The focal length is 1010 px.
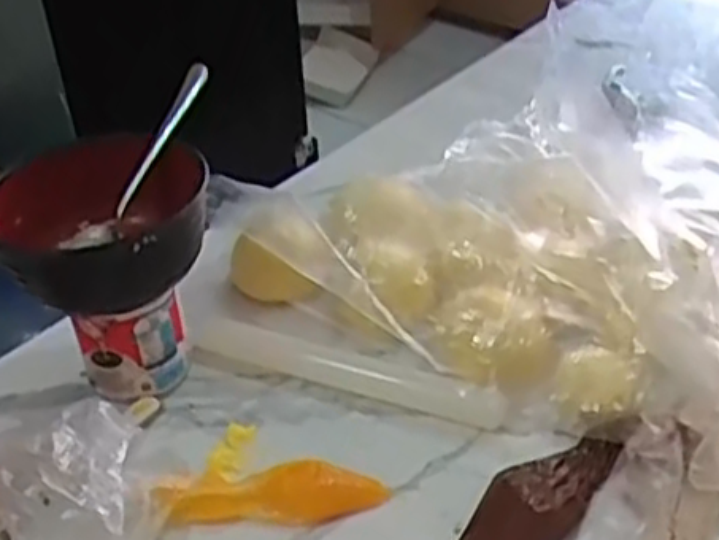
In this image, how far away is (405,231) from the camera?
2.408 feet

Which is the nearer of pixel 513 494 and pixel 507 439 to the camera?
pixel 513 494

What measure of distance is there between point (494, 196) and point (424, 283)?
7.6 centimetres

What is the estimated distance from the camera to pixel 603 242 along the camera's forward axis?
2.117 ft

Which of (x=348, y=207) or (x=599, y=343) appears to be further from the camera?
(x=348, y=207)

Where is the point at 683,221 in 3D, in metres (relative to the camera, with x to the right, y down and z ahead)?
(0.225, -0.034, 0.706)

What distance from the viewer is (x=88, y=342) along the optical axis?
2.161ft

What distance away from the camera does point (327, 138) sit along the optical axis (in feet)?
8.644

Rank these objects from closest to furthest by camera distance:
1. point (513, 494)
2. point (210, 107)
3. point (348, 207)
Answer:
point (513, 494), point (348, 207), point (210, 107)

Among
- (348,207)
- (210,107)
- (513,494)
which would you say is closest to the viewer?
(513,494)

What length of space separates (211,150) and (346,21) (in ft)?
3.584

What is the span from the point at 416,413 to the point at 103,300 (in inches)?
8.35

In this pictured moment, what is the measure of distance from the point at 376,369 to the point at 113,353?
17.4 cm

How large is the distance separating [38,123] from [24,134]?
5.8 cm

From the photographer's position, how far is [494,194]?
681 mm

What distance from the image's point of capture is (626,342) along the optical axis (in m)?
0.626

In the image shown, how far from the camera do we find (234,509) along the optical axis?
603mm

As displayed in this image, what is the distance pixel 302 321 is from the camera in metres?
0.710

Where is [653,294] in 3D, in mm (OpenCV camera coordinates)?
(168, 14, 581)

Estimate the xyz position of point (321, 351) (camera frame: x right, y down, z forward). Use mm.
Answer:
(-26, 56, 695)

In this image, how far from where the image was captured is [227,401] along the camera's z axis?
2.254ft

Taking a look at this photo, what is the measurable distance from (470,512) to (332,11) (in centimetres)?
241.4

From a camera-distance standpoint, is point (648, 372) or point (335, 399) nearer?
point (648, 372)
